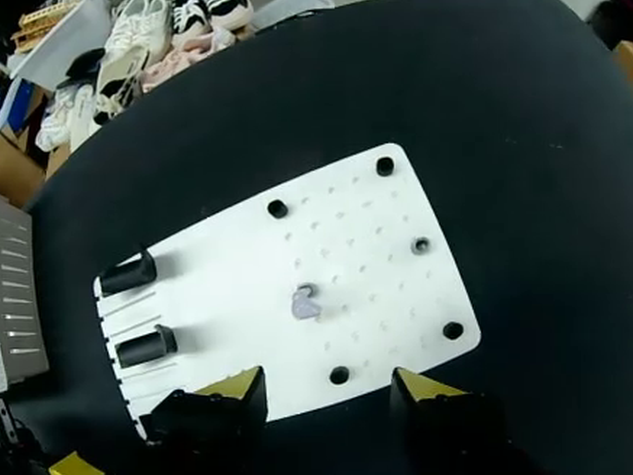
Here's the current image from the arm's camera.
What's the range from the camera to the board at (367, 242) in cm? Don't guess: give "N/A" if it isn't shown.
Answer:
20.4 centimetres.
